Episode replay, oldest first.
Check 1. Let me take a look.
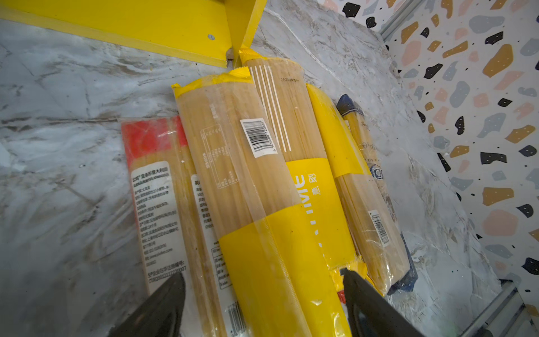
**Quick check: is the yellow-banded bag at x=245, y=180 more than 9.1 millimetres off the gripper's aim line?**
yep

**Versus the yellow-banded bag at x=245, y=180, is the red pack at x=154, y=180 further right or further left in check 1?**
left

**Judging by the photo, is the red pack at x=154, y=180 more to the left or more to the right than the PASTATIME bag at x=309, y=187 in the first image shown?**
left

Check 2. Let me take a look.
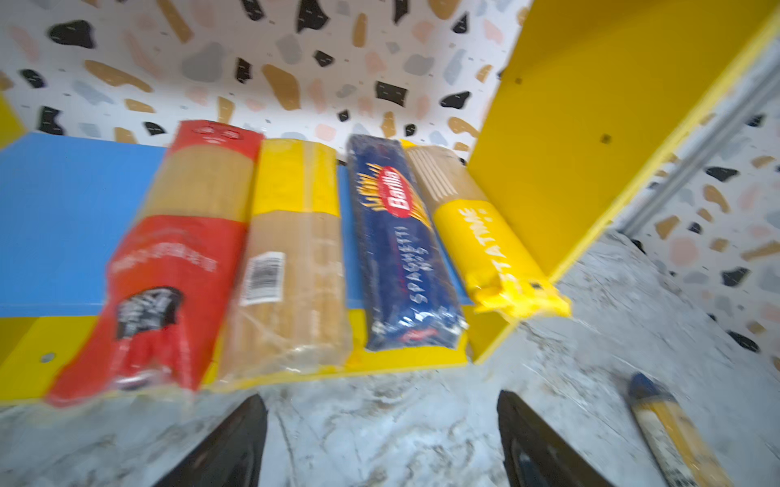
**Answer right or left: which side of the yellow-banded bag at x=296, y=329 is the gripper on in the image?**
right

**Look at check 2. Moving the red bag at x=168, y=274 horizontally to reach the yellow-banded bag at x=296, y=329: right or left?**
right

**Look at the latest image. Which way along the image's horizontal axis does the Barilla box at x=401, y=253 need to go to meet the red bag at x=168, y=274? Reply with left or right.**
left

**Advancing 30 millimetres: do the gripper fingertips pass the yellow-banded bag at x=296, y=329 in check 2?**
nope

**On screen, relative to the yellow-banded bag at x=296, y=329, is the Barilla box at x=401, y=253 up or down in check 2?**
up

